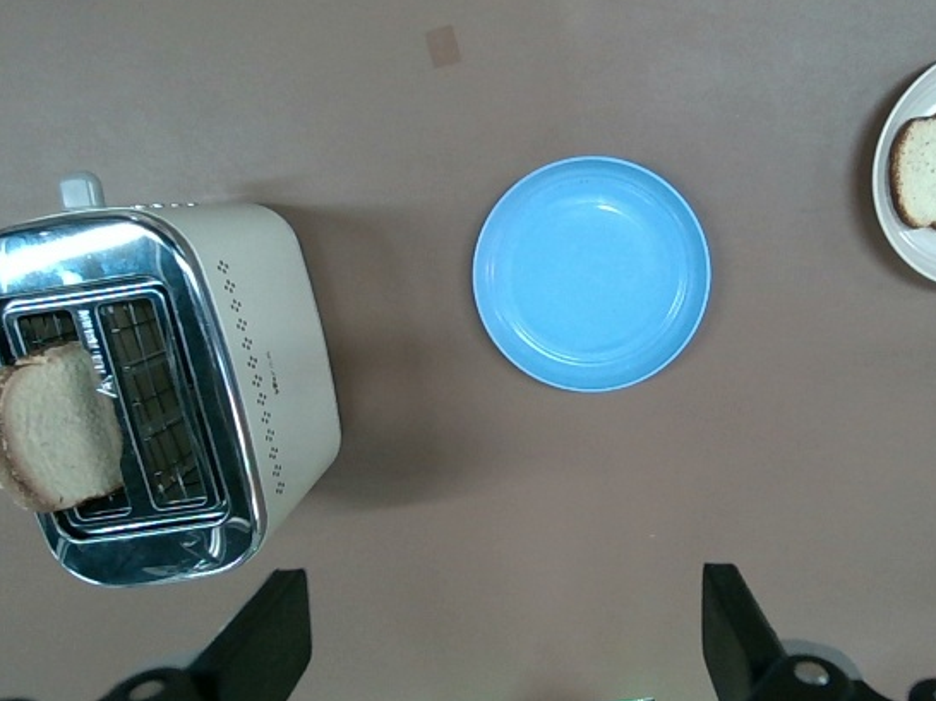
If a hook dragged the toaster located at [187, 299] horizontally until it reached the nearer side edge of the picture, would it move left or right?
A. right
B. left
B.
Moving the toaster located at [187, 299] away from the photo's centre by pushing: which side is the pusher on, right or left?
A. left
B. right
B.
